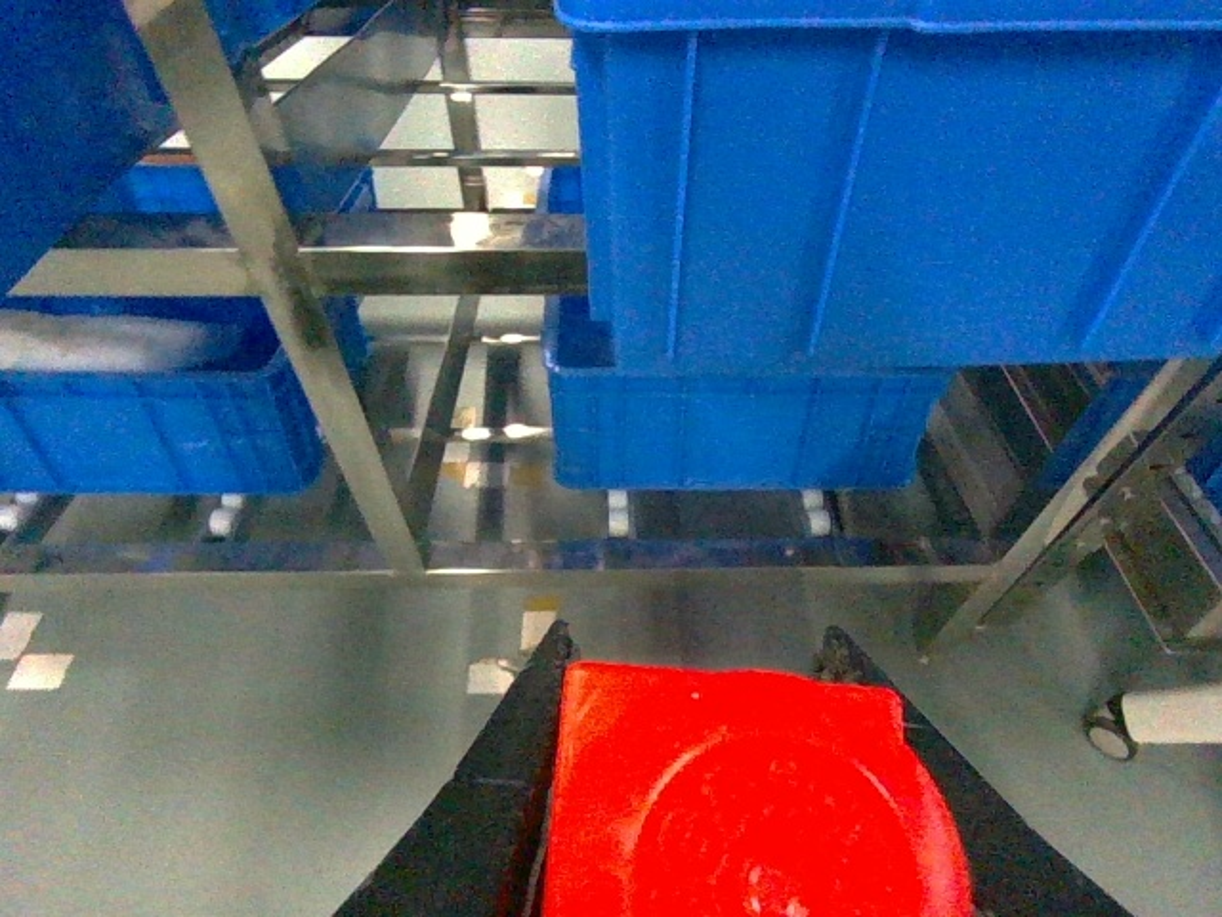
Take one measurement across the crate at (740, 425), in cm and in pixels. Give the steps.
Physical size ≈ 42.3 cm
Edges: (550, 387), (915, 460)
Apparent size = sqrt((915 - 550)^2 + (460 - 387)^2) = 372 px
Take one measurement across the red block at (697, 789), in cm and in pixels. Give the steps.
Physical size ≈ 3.2 cm
Edges: (554, 789), (936, 789)
Apparent size = 936 - 554 = 382 px
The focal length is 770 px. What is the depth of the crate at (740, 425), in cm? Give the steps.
Distance from the camera = focal length * physical size / apparent size = 770 * 42.3 / 372 = 87.6 cm
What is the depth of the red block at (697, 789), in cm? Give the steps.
Distance from the camera = focal length * physical size / apparent size = 770 * 3.2 / 382 = 6.5 cm
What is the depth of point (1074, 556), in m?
0.896
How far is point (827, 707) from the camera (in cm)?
6.9
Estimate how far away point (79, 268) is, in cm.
48.2
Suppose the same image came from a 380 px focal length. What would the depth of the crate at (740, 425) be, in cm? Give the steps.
Distance from the camera = focal length * physical size / apparent size = 380 * 42.3 / 372 = 43.2 cm
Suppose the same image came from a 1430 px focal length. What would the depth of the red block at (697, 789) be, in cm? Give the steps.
Distance from the camera = focal length * physical size / apparent size = 1430 * 3.2 / 382 = 12.0 cm
